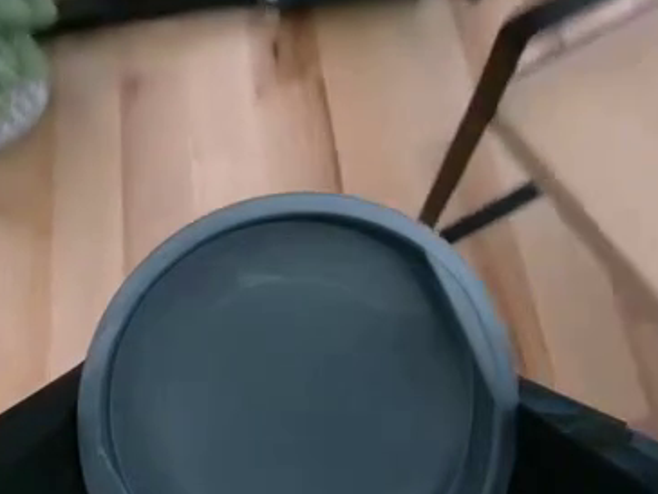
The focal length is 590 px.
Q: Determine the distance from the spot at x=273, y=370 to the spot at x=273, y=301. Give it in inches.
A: 0.4 inches.
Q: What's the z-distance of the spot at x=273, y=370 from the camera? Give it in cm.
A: 8.4 centimeters.
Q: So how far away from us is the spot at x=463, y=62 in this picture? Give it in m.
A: 0.409 meters.
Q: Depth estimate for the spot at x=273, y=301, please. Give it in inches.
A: 3.3 inches.
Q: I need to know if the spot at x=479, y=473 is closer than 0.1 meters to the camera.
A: Yes.
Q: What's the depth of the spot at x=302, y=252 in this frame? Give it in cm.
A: 8.6 centimeters.
